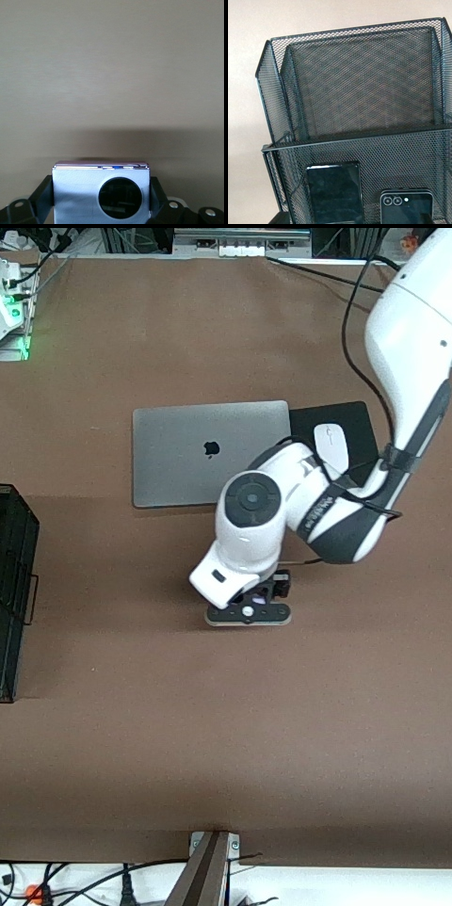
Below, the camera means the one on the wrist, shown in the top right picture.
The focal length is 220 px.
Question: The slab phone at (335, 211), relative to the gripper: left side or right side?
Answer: left

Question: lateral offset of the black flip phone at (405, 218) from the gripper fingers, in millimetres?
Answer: right 59mm

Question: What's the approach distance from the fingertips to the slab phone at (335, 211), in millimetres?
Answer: 146mm

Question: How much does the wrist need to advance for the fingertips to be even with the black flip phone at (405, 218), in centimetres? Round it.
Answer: 13cm

